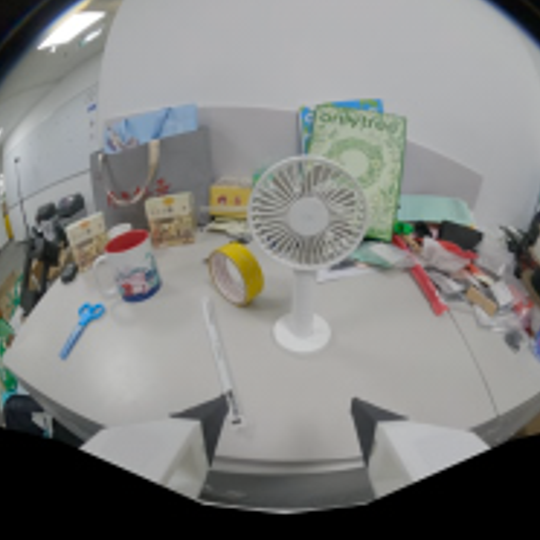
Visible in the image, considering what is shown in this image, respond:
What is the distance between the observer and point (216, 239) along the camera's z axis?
55.5 centimetres

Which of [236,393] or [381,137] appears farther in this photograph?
[381,137]

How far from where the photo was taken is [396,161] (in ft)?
1.45

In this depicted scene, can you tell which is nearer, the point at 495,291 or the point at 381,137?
the point at 495,291

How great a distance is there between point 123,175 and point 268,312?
1.479 feet

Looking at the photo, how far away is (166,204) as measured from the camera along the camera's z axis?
1.578ft

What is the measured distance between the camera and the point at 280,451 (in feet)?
0.61

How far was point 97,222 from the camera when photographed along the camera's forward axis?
447mm

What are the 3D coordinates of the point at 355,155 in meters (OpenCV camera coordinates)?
(0.174, -0.243, 0.471)

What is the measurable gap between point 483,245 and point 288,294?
1.403ft

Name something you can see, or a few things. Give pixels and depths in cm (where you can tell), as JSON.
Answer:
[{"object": "white mug", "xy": [129, 268], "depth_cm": 34.1}, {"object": "fan", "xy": [306, 239], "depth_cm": 23.0}, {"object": "white table", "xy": [396, 358], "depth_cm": 26.9}, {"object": "yellow tape roll", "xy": [236, 271]}, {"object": "thin white strip", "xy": [219, 358], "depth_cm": 27.6}, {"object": "green book", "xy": [358, 164], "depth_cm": 47.2}]

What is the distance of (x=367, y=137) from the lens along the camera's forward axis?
0.46 metres

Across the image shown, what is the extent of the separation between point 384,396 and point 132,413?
27.6 cm

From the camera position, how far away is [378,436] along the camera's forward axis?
8.0 cm

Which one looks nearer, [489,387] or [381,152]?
[489,387]

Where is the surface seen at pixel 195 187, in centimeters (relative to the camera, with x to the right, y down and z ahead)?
(-17.1, -19.1, 54.6)

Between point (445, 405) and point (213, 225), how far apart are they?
0.56 meters

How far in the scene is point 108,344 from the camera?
11.66 inches
